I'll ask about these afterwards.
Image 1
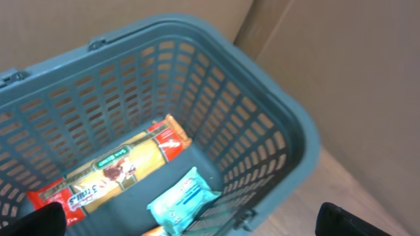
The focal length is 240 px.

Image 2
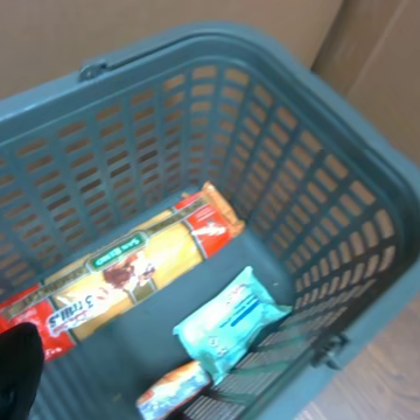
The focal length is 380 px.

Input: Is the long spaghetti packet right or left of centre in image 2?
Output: left
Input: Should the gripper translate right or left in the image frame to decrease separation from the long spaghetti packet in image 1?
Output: left
